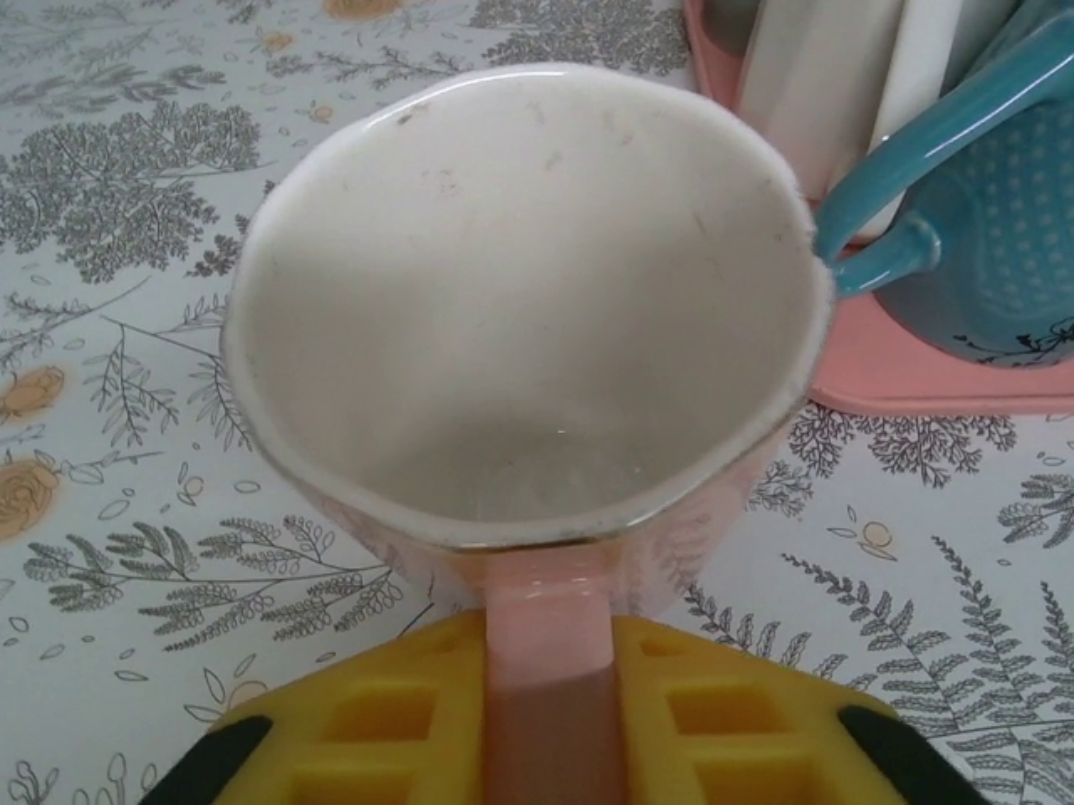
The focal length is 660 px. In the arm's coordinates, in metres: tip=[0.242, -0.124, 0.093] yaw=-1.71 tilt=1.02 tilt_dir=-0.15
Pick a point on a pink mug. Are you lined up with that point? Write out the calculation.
Pink mug: pixel (522, 336)
Going straight down, the gripper lands at: (555, 642)
Gap right in the image ≈ -0.006 m
Gap up in the image ≈ 0.065 m
Image right, in the arm's axes = (cos(yaw), sin(yaw)) = (cos(-1.71), sin(-1.71)) = (-0.139, -0.990)
Image up, in the arm's axes = (-sin(yaw), cos(yaw)) = (0.990, -0.139)
Move = gap right · image right + gap up · image up = -0.006 · (-0.139, -0.990) + 0.065 · (0.990, -0.139) = (0.065, -0.003) m
Goal = tip + move = (0.242, -0.124) + (0.065, -0.003) = (0.307, -0.127) m
Distance to move = √(0.065² + (-0.003)²) = 0.065 m
Lined up (within 0.02 m)? 0.065 ≥ 0.02, so no
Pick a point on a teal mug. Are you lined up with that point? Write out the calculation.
Teal mug: pixel (990, 252)
Going straight down, the gripper lands at: (555, 642)
Gap right in the image ≈ 0.123 m
Gap up in the image ≈ 0.109 m
Image right, in the arm's axes = (cos(yaw), sin(yaw)) = (cos(-1.71), sin(-1.71)) = (-0.139, -0.990)
Image up, in the arm's axes = (-sin(yaw), cos(yaw)) = (0.990, -0.139)
Move = gap right · image right + gap up · image up = 0.123 · (-0.139, -0.990) + 0.109 · (0.990, -0.139) = (0.091, -0.137) m
Goal = tip + move = (0.242, -0.124) + (0.091, -0.137) = (0.333, -0.261) m
Distance to move = √(0.091² + (-0.137)²) = 0.164 m
Lined up (within 0.02 m)? 0.164 ≥ 0.02, so no
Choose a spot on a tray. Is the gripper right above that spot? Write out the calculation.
Tray: pixel (940, 378)
Going straight down, the gripper lands at: (555, 642)
Gap right in the image ≈ 0.124 m
Gap up in the image ≈ 0.094 m
Image right, in the arm's axes = (cos(yaw), sin(yaw)) = (cos(-1.71), sin(-1.71)) = (-0.139, -0.990)
Image up, in the arm's axes = (-sin(yaw), cos(yaw)) = (0.990, -0.139)
Move = gap right · image right + gap up · image up = 0.124 · (-0.139, -0.990) + 0.094 · (0.990, -0.139) = (0.076, -0.136) m
Goal = tip + move = (0.242, -0.124) + (0.076, -0.136) = (0.318, -0.260) m
Distance to move = √(0.076² + (-0.136)²) = 0.156 m
Lined up (within 0.02 m)? 0.156 ≥ 0.02, so no
